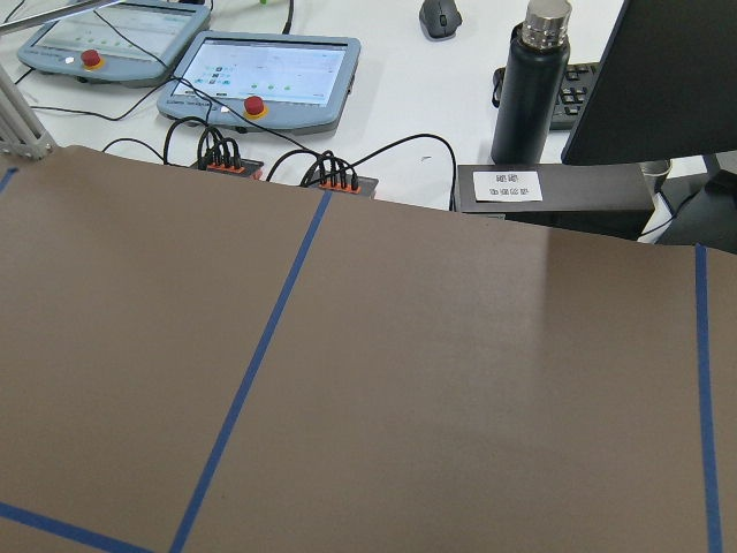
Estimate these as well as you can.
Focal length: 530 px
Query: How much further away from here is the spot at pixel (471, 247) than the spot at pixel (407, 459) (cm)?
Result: 11.7
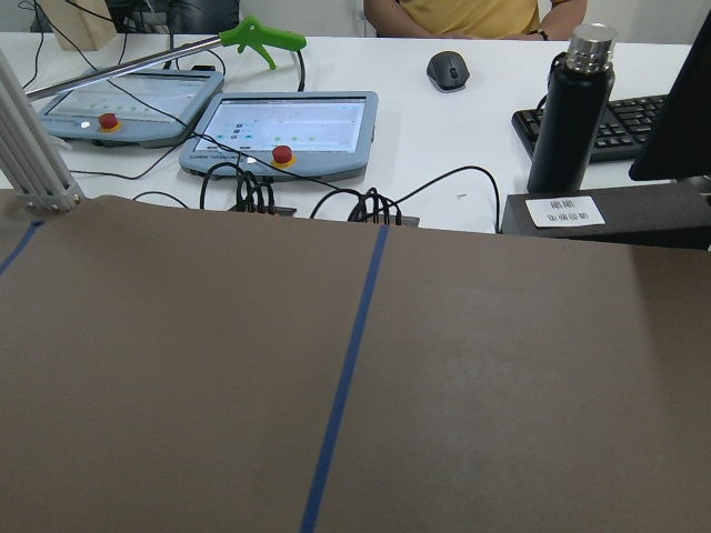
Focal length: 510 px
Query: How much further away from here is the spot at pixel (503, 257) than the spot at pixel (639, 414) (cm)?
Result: 11.9
